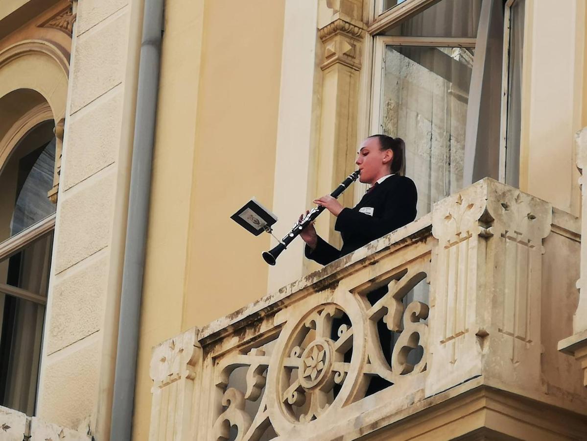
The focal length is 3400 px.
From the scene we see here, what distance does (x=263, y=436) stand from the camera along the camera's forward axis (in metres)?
16.5

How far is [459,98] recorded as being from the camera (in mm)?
17703

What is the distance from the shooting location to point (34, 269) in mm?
24953

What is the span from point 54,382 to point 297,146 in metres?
2.57

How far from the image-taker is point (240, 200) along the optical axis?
18.2 metres

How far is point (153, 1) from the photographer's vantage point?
67.2 ft

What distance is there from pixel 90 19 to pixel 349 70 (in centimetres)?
409

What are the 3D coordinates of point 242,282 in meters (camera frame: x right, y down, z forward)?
(-0.27, 0.32, 17.69)

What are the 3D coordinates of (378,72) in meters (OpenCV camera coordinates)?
(0.45, -0.78, 18.00)

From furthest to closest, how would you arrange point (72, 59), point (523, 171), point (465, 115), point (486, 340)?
point (72, 59) → point (465, 115) → point (523, 171) → point (486, 340)

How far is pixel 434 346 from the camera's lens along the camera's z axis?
13.2 meters

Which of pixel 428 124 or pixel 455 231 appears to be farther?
pixel 428 124

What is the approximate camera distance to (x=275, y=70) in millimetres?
18516

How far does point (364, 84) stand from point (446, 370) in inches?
207

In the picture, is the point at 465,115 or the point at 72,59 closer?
the point at 465,115

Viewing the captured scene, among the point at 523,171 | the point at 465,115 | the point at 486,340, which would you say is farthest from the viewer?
the point at 465,115

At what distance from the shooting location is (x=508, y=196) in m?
13.1

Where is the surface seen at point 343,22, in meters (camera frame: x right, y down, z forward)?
(0.26, -1.05, 18.00)

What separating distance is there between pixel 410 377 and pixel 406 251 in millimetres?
706

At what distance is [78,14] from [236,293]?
4886 millimetres

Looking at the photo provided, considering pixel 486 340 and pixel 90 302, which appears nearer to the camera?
pixel 486 340

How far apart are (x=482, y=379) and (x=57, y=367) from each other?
7432mm

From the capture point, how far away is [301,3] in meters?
18.5
